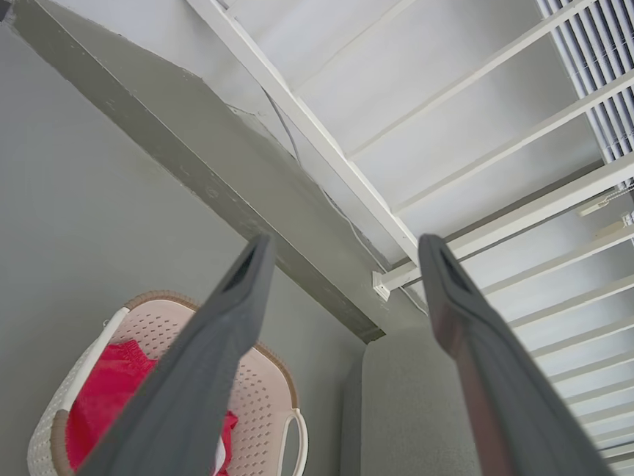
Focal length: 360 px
[INFO] point (x=608, y=366) farther than point (x=596, y=59) by (cm): 49.8
[INFO] point (x=569, y=151) farther than point (x=245, y=174) by (cm): 13.8
[INFO] point (x=188, y=206) farther than point (x=172, y=274) by (cm): 10.2
[INFO] point (x=436, y=444) depth estimate (cm): 55.8
[INFO] line length point (x=596, y=59) to point (x=172, y=274) (cm): 90.5
